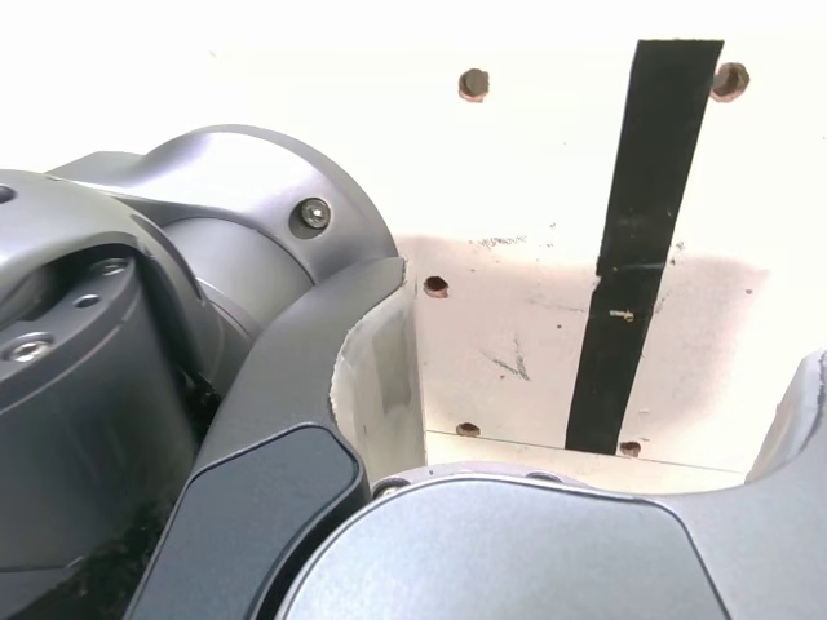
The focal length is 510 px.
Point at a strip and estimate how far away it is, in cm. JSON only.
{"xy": [673, 71], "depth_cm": 12.7}
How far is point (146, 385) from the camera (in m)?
0.088
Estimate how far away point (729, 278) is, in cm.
15.4
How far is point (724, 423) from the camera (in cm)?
18.4
